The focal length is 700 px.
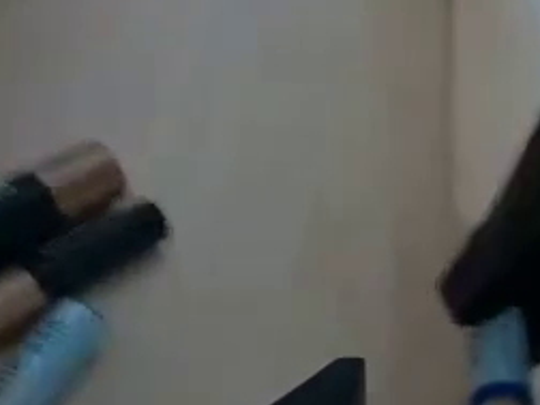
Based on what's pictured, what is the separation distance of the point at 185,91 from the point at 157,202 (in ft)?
0.120

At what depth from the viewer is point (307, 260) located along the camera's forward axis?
0.562 ft

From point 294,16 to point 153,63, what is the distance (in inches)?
2.07

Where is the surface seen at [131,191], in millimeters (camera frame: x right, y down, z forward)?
(-30, -2, 167)

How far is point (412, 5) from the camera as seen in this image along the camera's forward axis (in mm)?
248

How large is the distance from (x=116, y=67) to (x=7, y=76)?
0.083ft

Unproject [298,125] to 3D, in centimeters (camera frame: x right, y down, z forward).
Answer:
(0.9, -2.1, 19.6)

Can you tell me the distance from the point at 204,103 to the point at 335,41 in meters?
0.055

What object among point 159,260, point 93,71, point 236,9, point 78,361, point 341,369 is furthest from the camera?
point 236,9

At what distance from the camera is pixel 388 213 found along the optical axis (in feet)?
0.617

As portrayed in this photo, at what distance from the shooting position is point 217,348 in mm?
151

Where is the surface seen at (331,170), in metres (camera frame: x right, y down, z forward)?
(0.017, -0.009, 0.190)

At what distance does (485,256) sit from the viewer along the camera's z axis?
11.1cm

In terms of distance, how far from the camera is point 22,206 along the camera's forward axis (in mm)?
143

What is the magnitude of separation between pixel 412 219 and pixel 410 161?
0.069ft

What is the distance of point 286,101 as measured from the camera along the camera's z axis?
0.200 meters

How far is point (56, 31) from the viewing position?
0.619 feet

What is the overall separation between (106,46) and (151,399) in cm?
9.4

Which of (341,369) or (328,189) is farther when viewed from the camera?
(328,189)

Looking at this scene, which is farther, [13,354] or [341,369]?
[13,354]

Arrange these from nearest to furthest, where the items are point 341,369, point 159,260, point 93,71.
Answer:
point 341,369 < point 159,260 < point 93,71

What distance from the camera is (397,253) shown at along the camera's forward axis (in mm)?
181

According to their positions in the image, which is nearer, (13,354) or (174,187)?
(13,354)
